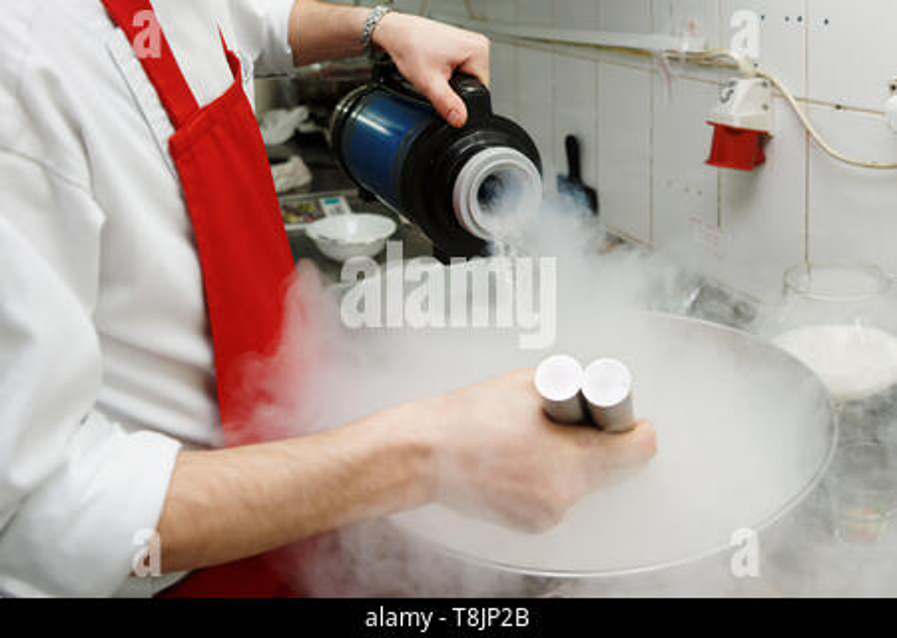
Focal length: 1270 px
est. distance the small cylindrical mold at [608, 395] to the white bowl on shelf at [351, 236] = 45.7 in
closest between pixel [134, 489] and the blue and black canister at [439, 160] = pixel [134, 489]
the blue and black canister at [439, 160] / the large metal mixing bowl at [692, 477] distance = 14.2 in
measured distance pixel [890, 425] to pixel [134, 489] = 27.0 in
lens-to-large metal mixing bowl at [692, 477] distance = 44.1 in
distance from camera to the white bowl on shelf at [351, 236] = 80.3 in
